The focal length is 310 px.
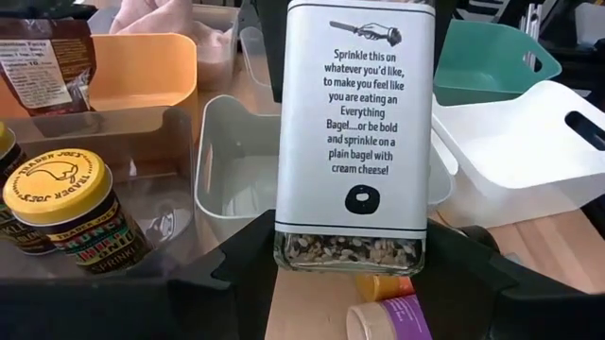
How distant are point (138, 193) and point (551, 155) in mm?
469

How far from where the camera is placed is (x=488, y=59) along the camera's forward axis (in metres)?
0.493

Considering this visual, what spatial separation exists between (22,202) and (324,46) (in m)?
0.179

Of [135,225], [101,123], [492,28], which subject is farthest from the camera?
[492,28]

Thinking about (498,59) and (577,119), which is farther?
(498,59)

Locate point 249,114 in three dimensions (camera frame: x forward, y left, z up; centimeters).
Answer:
(30.9, 5.7, 5.9)

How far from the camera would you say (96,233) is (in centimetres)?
18.9

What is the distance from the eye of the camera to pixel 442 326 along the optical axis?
0.079 meters

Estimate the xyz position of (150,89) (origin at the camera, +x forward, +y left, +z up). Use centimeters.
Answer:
(39.7, 20.1, 11.0)

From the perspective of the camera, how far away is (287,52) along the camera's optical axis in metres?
0.085

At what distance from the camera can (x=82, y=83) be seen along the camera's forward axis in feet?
1.042

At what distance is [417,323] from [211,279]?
0.185m

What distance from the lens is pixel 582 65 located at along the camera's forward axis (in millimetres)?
529

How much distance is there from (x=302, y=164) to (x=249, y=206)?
23.2cm

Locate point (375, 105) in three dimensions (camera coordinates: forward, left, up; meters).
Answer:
(0.081, -0.019, 0.018)

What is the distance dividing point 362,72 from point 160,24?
1.349 feet

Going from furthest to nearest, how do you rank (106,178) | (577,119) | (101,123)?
(577,119) → (101,123) → (106,178)

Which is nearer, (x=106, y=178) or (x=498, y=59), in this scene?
(x=106, y=178)

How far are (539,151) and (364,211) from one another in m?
0.406

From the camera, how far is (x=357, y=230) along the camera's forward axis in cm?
8.1

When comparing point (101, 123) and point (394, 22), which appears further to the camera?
point (101, 123)

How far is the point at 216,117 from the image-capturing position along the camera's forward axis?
292 mm

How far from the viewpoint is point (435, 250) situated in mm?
82
